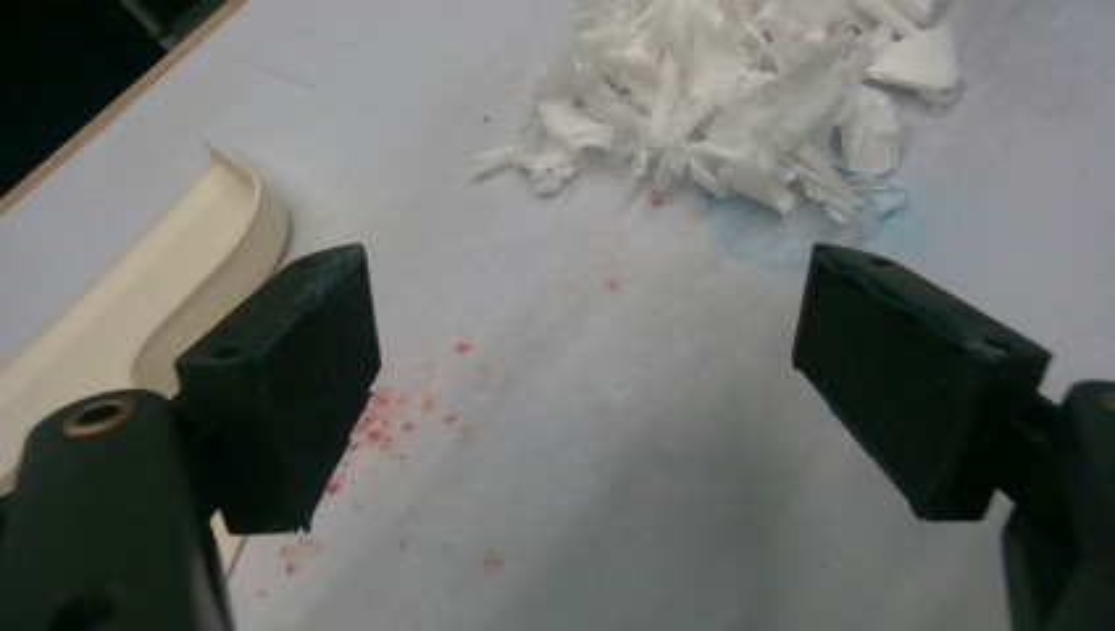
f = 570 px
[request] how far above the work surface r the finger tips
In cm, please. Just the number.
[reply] 4.0
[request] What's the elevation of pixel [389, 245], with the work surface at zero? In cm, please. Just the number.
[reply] 0.0
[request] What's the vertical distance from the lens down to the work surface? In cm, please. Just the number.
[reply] 12.5
